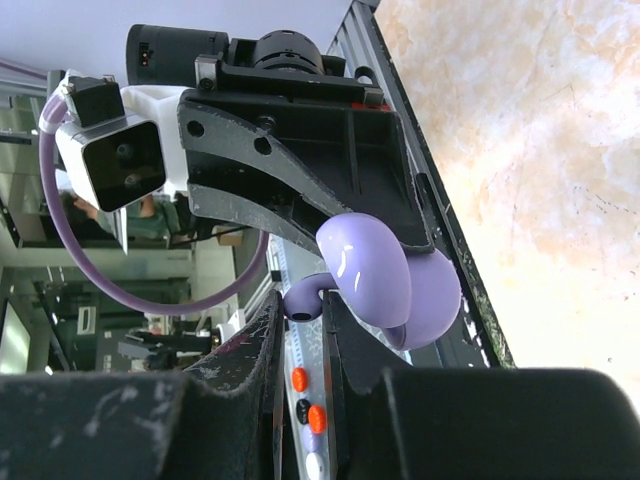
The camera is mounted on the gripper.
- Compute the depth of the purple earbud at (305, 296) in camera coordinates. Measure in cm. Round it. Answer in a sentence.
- In camera coordinates, the purple earbud at (305, 296) has a depth of 14 centimeters.
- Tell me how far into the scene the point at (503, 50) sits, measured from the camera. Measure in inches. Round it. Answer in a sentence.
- Seen from the camera, the point at (503, 50) lies at a depth of 15 inches.
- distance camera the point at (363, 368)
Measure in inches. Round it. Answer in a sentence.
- From the viewpoint of this photo, the point at (363, 368) is 3 inches away.
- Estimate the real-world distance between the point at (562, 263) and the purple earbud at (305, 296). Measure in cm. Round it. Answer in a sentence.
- The distance separating the point at (562, 263) and the purple earbud at (305, 296) is roughly 29 centimeters.
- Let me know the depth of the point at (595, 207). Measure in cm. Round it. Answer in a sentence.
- The point at (595, 207) lies at roughly 31 centimeters from the camera.
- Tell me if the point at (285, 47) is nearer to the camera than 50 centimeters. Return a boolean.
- true
